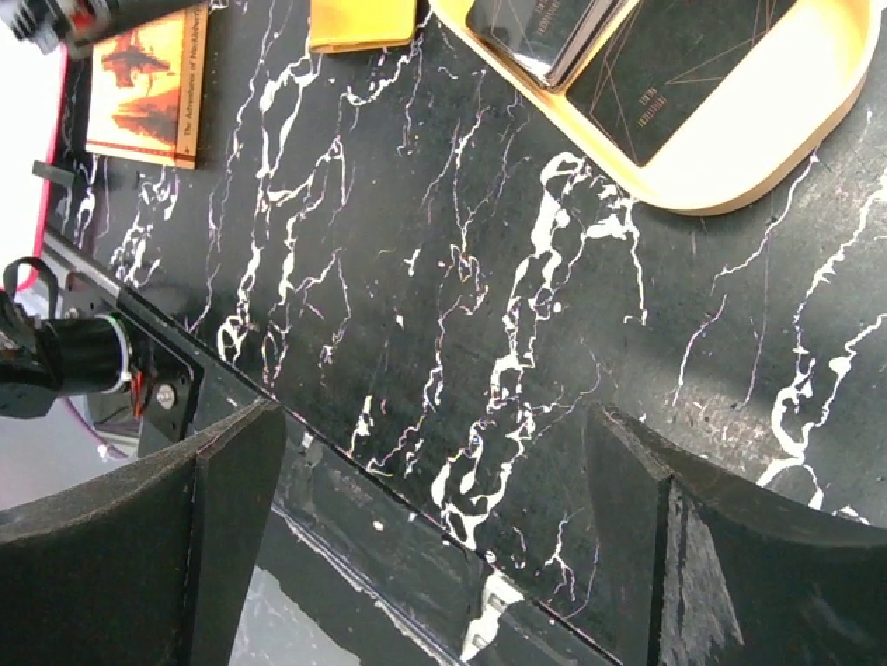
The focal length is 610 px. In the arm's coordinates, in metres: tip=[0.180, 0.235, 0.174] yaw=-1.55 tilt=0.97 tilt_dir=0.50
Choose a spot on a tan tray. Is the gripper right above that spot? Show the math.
Tan tray: pixel (785, 97)
Spot straight below the gripper: (634, 364)
Error right in the picture ≈ 0.062 m
Error up in the picture ≈ 0.108 m
Picture right, in the arm's axes = (cos(yaw), sin(yaw)) = (cos(-1.55), sin(-1.55)) = (0.021, -1.000)
Picture up, in the arm's axes = (-sin(yaw), cos(yaw)) = (1.000, 0.021)
Move = error right * picture right + error up * picture up = 0.062 * (0.021, -1.000) + 0.108 * (1.000, 0.021) = (0.109, -0.060) m
Target = tip + move = (0.180, 0.235) + (0.109, -0.060) = (0.289, 0.175) m
Length of the move = sqrt(0.109^2 + (-0.060)^2) = 0.124 m
Lined up (within 0.02 m)? 0.124 >= 0.02, so no
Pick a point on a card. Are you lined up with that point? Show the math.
Card: pixel (681, 41)
Spot straight below the gripper: (634, 364)
Error right in the picture ≈ 0.023 m
Error up in the picture ≈ 0.138 m
Picture right, in the arm's axes = (cos(yaw), sin(yaw)) = (cos(-1.55), sin(-1.55)) = (0.021, -1.000)
Picture up, in the arm's axes = (-sin(yaw), cos(yaw)) = (1.000, 0.021)
Move = error right * picture right + error up * picture up = 0.023 * (0.021, -1.000) + 0.138 * (1.000, 0.021) = (0.138, -0.020) m
Target = tip + move = (0.180, 0.235) + (0.138, -0.020) = (0.318, 0.215) m
Length of the move = sqrt(0.138^2 + (-0.020)^2) = 0.139 m
Lined up (within 0.02 m)? 0.139 >= 0.02, so no
